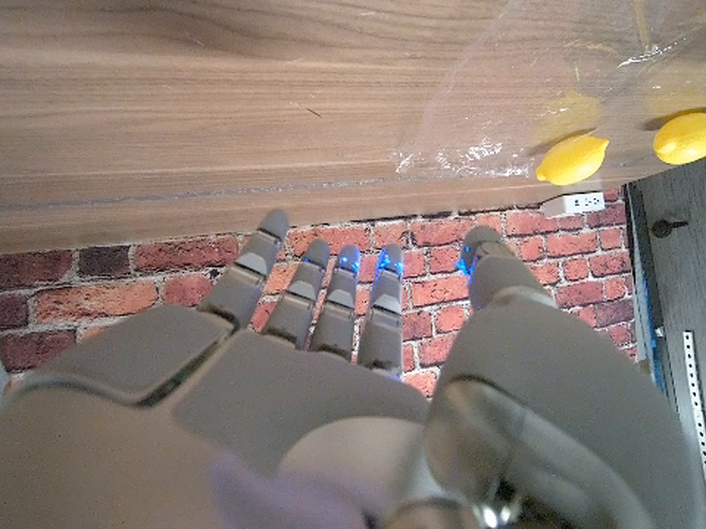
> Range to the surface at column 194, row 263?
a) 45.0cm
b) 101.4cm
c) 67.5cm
c
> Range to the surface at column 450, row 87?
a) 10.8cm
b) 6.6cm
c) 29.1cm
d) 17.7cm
c
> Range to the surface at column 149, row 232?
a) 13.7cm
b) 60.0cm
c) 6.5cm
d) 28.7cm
b
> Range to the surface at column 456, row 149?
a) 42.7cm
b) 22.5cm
a
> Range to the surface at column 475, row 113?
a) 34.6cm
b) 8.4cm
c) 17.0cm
a
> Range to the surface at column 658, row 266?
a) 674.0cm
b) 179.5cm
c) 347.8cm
b
